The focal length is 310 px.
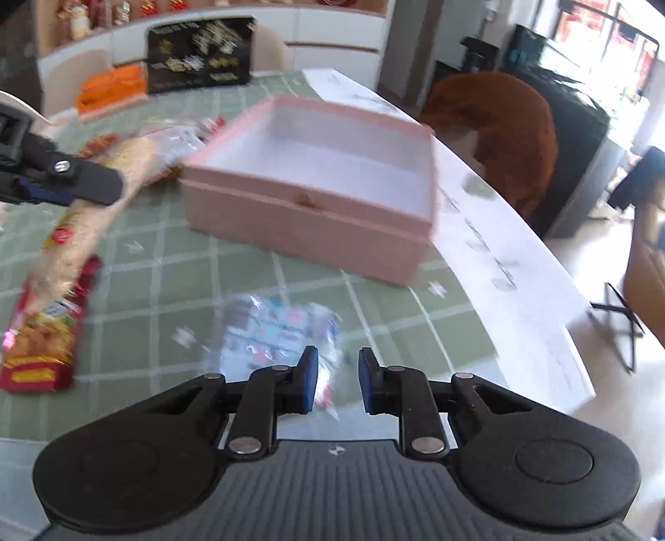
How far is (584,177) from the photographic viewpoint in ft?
4.36

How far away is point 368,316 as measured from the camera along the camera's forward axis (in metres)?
0.23

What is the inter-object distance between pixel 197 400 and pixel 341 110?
35.4 centimetres

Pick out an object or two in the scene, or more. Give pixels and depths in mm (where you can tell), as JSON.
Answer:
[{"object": "bar", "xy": [79, 237]}, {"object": "red-yellow packet", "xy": [42, 341]}, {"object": "brown chair", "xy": [498, 137], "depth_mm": 754}, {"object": "box", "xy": [307, 224], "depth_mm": 222}]

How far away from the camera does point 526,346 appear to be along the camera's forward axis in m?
0.23

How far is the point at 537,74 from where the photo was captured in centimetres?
140.7

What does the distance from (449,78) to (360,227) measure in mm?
1049

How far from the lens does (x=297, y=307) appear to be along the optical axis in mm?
226

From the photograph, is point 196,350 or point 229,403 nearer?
point 229,403

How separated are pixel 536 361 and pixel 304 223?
228mm

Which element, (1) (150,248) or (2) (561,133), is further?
(2) (561,133)

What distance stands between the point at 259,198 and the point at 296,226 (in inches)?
1.34

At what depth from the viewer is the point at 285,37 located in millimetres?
1048

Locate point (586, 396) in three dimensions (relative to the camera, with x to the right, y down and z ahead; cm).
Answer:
(22.6, 10.5, 19.8)

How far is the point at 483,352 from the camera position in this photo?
0.23 metres

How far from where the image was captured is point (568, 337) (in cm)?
23.6

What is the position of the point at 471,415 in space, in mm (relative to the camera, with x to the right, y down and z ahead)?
(33, 33, 65)

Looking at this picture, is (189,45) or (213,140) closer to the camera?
(213,140)
